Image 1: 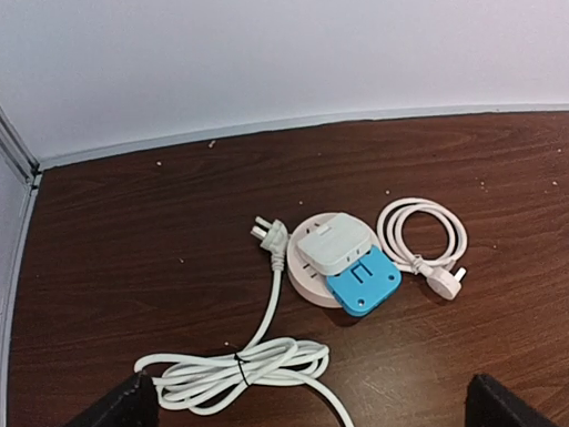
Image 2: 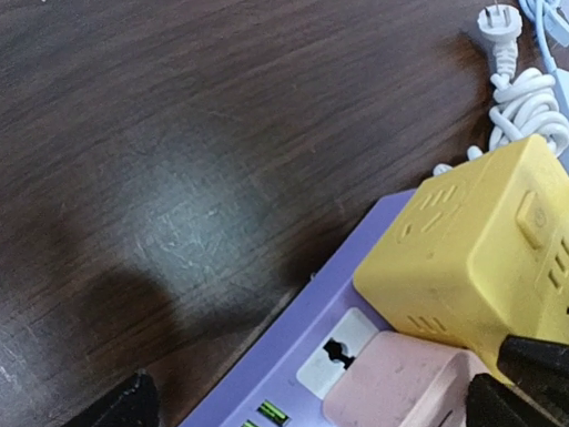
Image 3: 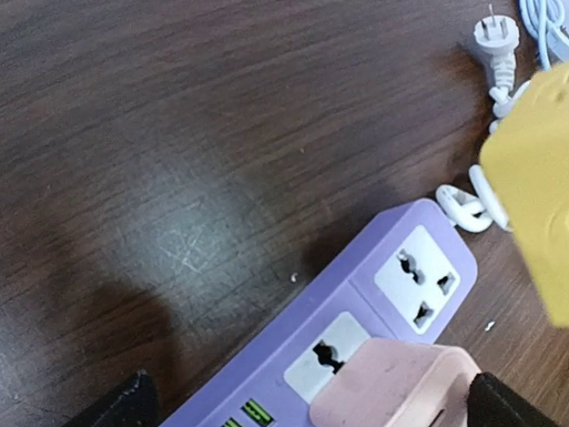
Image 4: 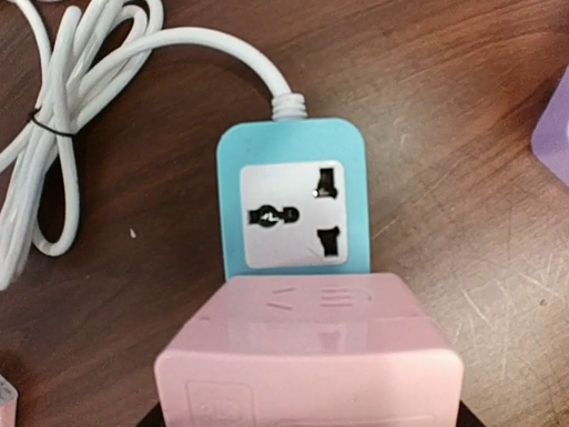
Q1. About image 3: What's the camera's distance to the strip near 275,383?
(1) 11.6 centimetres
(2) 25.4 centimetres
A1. 1

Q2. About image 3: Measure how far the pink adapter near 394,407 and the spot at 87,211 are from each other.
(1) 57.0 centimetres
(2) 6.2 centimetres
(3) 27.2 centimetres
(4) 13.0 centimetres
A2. 4

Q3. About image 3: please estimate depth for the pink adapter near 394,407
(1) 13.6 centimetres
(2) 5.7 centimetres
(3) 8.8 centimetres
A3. 3

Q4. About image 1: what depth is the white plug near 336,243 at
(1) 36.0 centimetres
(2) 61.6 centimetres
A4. 1

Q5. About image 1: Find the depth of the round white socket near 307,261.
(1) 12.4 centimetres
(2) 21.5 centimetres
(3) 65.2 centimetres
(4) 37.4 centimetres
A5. 4

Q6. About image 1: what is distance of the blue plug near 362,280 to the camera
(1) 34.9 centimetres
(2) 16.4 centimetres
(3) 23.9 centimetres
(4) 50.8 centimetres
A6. 1

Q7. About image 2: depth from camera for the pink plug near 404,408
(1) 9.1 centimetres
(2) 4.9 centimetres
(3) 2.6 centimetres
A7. 1

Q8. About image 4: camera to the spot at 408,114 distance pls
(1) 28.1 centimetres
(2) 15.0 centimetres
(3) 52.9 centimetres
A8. 2

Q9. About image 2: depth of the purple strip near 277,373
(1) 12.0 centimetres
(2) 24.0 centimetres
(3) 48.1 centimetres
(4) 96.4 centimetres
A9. 1

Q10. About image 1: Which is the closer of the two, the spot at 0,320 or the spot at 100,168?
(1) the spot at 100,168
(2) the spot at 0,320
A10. 2

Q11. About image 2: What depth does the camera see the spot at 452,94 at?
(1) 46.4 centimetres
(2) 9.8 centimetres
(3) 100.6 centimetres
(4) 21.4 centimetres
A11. 4

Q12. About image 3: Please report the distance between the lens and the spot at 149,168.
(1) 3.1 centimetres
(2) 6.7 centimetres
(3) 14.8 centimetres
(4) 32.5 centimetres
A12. 3

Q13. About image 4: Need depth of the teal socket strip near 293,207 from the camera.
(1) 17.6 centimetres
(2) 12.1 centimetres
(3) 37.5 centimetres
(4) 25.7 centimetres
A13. 2

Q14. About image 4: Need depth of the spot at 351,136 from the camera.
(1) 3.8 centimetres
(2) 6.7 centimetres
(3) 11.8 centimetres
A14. 3

